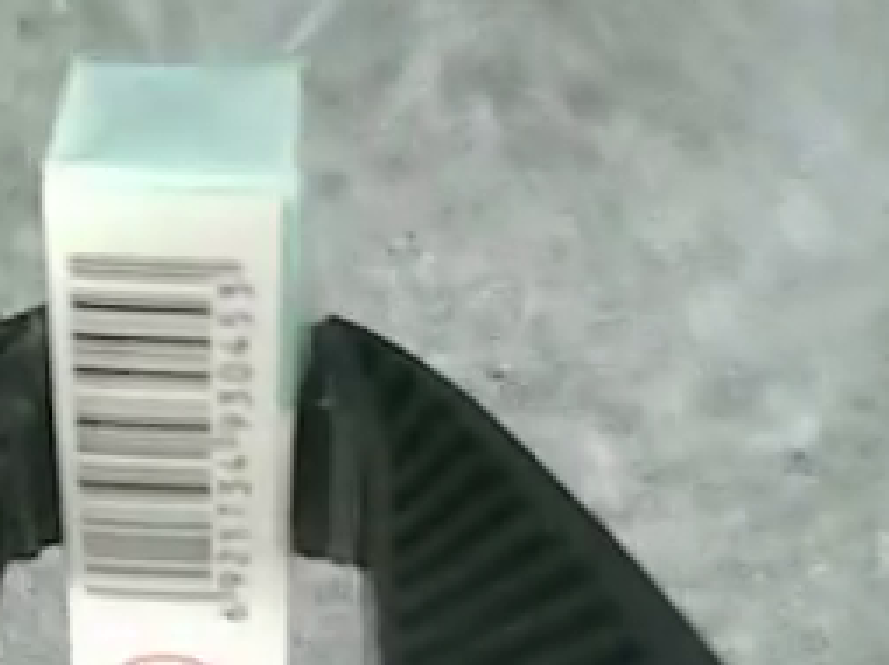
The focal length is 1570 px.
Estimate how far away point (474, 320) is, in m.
0.202
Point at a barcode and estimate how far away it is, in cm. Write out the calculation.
Location: (141, 313)
Edges: (75, 424), (215, 430)
Size in the image = sqrt((215 - 75)^2 + (430 - 424)^2) = 140 px
Physical size ≈ 1.1 cm
Distance = focal length * physical size / size in the image = 1570 * 1.1 / 140 = 12.3 cm
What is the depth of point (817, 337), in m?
0.204
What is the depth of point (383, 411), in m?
0.121
